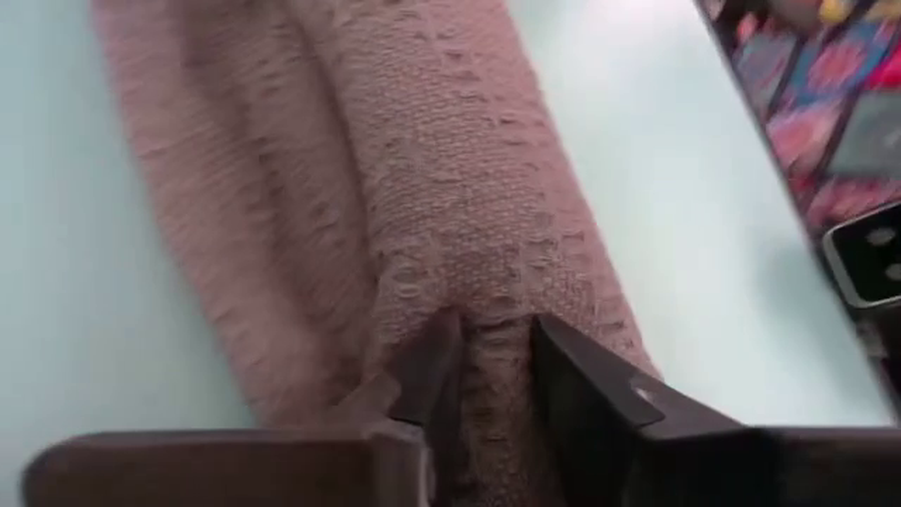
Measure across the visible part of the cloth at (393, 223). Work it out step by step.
Real size ≈ 10.4 cm
Edges: (202, 302), (563, 153)
Apparent size = √((563 − 202)² + (302 − 153)²) = 391 px
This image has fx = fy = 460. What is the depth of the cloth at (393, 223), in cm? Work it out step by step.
Distance from the camera = focal length × real size / apparent size = 460 × 10.4 / 391 = 12.2 cm
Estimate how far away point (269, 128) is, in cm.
13.6
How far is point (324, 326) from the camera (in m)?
0.12
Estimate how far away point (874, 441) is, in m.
0.04
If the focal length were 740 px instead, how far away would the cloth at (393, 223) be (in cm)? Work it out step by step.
Distance from the camera = focal length × real size / apparent size = 740 × 10.4 / 391 = 19.7 cm
